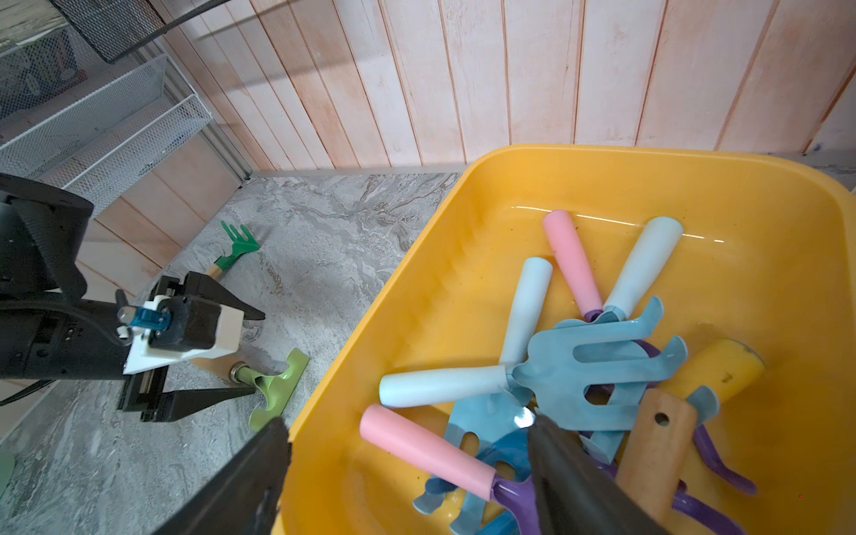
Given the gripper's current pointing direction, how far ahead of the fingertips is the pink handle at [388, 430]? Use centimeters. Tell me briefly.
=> 8.3cm more.
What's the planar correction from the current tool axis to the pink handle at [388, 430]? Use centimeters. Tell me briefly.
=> Go 1.8cm left and 11.3cm down.
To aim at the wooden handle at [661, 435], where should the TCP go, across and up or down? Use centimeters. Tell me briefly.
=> 13.0cm right and 5.6cm down in the gripper frame.
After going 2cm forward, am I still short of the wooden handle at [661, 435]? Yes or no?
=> Yes.
